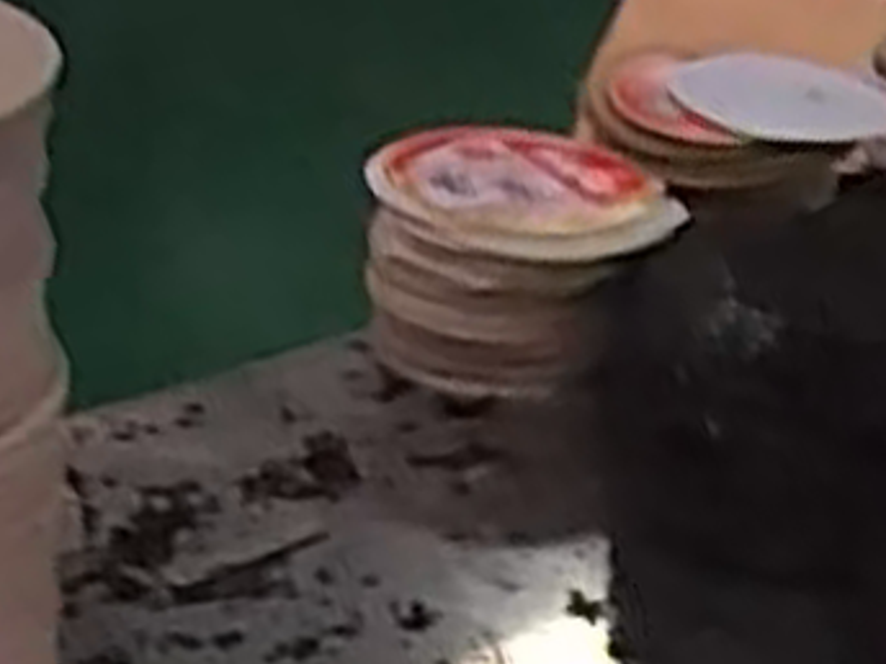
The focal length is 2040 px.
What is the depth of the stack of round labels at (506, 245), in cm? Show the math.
Edges: (366, 226), (685, 224)
Physical size ≈ 17.6 cm
Apparent size = √((685 − 366)² + (226 − 224)²) = 319 px
Depth = focal length × physical size / apparent size = 2040 × 17.6 / 319 = 112.6 cm
